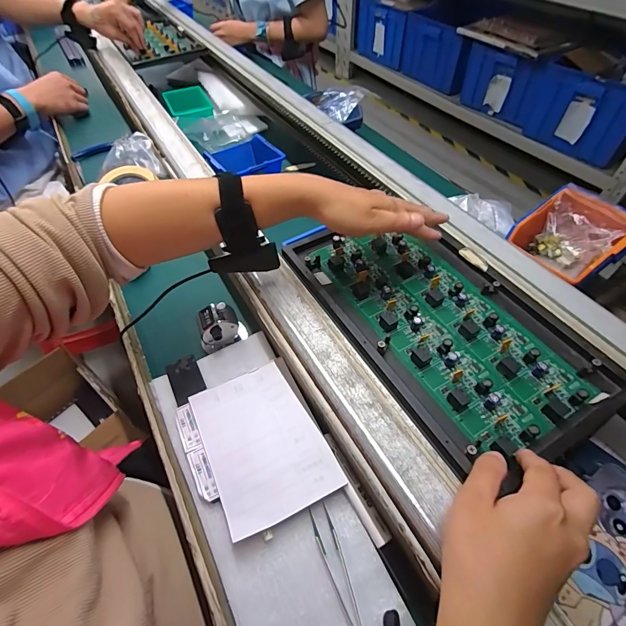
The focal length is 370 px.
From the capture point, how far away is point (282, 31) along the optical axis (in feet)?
3.842

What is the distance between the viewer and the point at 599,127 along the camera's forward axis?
1692 millimetres

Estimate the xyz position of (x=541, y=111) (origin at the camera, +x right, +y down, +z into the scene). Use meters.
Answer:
(1.166, -1.028, 1.919)

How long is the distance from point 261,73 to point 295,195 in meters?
0.677

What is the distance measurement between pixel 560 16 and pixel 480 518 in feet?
7.865

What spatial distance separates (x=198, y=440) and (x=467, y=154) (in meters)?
2.502

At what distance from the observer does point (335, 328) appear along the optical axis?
374 millimetres

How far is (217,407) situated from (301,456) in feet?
0.326

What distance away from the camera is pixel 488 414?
1.058ft

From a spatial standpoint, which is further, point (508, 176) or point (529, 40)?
point (508, 176)

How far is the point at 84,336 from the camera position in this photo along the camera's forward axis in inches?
46.77

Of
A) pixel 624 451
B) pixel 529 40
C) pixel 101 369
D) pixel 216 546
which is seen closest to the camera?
pixel 216 546

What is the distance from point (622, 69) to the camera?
69.33 inches

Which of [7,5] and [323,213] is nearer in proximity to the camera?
[323,213]

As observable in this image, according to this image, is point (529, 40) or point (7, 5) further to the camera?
point (529, 40)

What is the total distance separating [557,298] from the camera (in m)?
0.402

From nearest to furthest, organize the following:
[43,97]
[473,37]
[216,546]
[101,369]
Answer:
[216,546] → [43,97] → [101,369] → [473,37]

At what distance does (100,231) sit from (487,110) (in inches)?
97.08

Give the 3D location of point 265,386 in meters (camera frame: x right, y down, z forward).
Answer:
(-0.050, 0.077, 0.379)

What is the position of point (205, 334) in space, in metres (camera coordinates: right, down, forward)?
(-0.121, 0.024, 0.406)

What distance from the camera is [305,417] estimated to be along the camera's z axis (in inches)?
14.03

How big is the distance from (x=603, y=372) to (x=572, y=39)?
2.187 m

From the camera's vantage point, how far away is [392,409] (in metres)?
0.316
